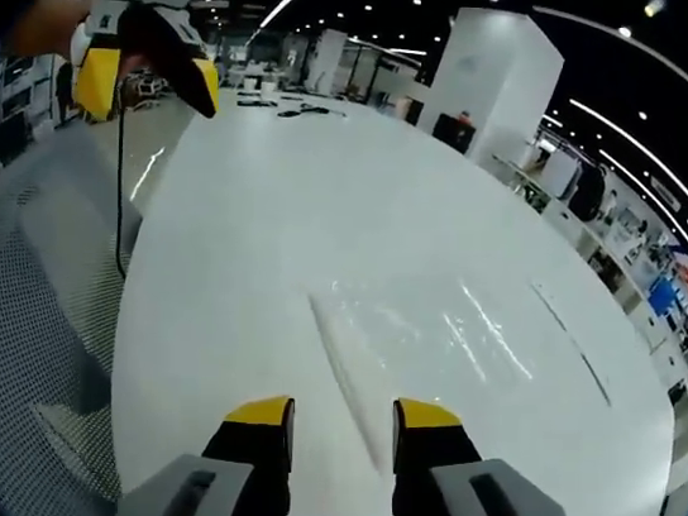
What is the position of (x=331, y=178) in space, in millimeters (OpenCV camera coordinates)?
(-21, -141, 460)

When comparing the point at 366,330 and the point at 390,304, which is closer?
the point at 366,330

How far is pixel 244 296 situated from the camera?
0.222m

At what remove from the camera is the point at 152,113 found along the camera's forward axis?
3.604m

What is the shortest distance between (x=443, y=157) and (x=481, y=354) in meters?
0.889

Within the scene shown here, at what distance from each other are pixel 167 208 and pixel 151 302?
0.157 m

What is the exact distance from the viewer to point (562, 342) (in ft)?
0.960

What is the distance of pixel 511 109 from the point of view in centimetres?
217.7

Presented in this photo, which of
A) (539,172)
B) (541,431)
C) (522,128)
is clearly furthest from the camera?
(522,128)

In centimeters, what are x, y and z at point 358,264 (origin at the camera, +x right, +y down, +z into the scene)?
(1.6, 0.8, 29.8)

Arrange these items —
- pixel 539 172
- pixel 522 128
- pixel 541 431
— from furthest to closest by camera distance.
pixel 522 128, pixel 539 172, pixel 541 431

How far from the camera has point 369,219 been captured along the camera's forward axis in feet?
1.259

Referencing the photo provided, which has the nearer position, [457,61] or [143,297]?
[143,297]

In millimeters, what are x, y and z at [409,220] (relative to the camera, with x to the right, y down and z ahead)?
(105, -60, 418)

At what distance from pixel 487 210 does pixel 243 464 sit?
0.705 meters

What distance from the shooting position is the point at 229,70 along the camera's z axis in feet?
13.581

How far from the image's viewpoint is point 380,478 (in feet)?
0.435

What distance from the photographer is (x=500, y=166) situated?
261.7cm

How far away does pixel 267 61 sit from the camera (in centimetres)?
456.5

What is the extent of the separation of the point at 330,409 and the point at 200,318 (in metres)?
0.126

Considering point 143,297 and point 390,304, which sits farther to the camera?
point 390,304

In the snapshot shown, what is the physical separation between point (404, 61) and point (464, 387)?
640.5 cm

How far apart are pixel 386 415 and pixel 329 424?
0.044 metres
